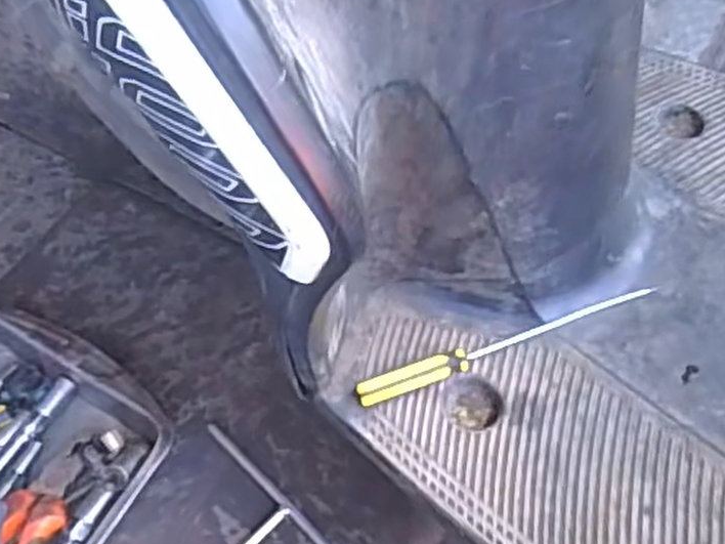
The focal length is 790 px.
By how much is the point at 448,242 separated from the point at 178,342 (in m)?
0.37

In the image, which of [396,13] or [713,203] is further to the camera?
[713,203]

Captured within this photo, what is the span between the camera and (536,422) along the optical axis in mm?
437

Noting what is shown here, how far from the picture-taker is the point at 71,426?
67.1 centimetres

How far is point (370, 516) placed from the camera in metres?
0.63

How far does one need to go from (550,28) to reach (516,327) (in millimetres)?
195

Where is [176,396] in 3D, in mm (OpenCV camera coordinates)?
(-163, 110, 690)

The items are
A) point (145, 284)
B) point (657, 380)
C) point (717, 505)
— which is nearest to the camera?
point (717, 505)

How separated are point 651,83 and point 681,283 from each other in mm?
171

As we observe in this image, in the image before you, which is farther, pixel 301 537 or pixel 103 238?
pixel 103 238

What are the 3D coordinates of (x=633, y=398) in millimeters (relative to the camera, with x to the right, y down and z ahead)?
(152, 71, 438)

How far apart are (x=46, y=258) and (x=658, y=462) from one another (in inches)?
23.61

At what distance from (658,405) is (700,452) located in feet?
0.11

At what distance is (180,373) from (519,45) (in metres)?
0.48

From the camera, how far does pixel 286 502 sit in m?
0.64

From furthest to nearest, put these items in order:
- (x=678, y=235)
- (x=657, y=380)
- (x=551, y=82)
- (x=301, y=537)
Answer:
(x=301, y=537) > (x=678, y=235) > (x=657, y=380) > (x=551, y=82)

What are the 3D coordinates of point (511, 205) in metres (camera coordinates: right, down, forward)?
(0.076, -0.034, 0.399)

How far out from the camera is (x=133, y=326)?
73.3cm

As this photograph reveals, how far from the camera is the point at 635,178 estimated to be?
20.37 inches

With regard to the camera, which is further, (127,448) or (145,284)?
(145,284)

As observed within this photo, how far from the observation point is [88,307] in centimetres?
74.2

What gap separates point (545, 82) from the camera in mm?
345

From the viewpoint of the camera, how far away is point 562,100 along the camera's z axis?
0.36 metres
